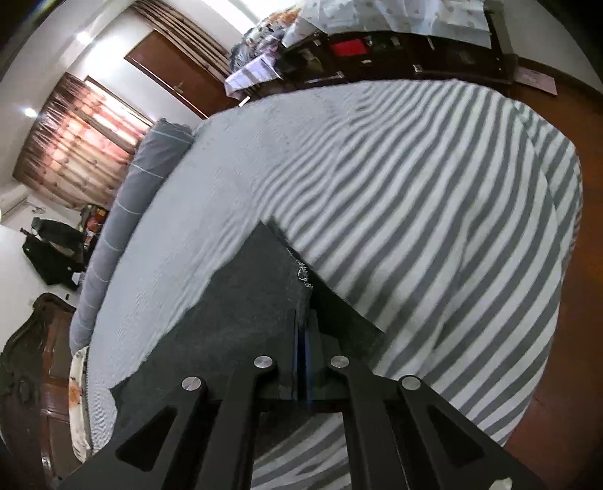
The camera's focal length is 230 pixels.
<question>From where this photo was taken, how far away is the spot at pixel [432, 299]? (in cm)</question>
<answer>12.0 centimetres</answer>
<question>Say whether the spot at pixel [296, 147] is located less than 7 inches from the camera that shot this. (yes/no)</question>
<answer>No</answer>
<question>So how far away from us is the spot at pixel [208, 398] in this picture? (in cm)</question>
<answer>6.3 centimetres</answer>
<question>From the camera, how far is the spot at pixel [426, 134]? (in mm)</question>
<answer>171 millimetres</answer>
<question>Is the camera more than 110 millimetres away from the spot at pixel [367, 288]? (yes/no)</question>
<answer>Yes</answer>
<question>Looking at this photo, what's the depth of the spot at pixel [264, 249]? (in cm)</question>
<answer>21.6 centimetres</answer>
